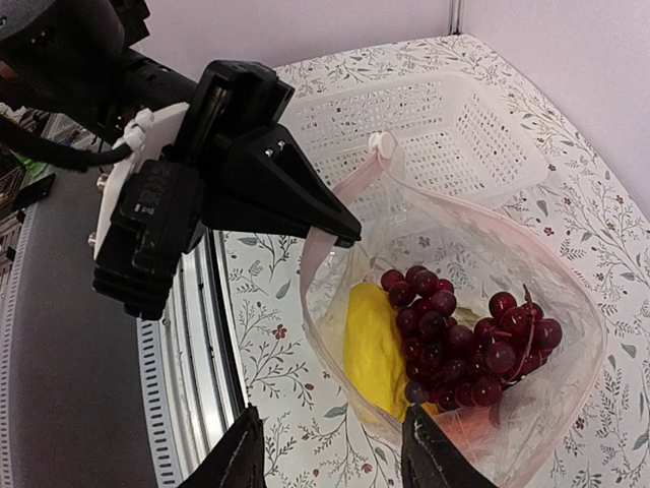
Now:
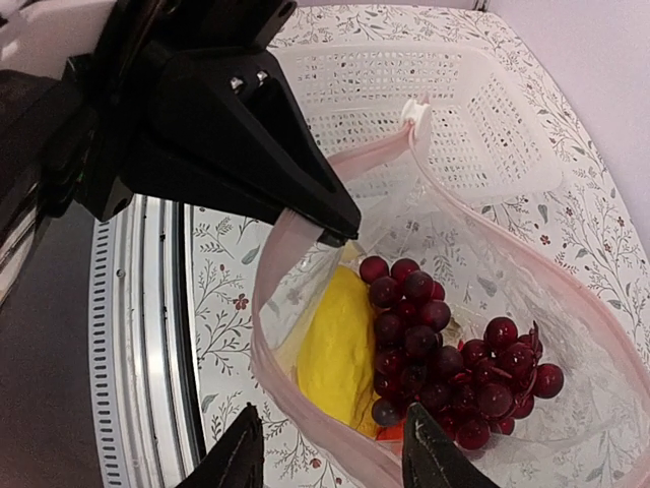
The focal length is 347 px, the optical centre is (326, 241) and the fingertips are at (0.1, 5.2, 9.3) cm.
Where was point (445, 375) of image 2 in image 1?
[458, 348]
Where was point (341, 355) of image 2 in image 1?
[372, 347]
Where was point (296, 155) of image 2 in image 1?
[311, 191]
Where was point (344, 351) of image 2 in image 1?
[374, 344]
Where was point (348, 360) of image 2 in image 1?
[379, 351]
